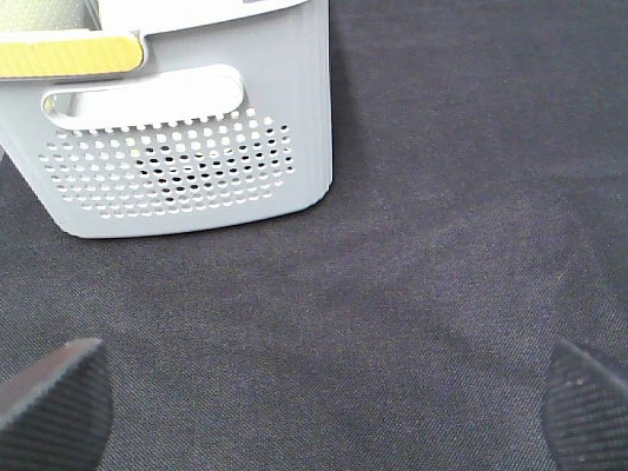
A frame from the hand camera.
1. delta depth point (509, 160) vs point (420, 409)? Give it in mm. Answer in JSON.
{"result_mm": 127}
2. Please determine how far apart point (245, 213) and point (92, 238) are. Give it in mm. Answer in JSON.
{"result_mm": 126}
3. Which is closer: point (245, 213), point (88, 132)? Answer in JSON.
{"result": "point (88, 132)"}
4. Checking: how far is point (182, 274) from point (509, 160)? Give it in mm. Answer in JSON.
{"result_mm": 286}
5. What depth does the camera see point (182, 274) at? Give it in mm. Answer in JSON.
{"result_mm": 447}
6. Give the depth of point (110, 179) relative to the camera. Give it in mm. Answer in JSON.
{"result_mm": 412}
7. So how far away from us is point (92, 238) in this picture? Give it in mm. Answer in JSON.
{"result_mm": 473}
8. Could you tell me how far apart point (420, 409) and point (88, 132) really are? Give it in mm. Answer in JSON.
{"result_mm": 272}
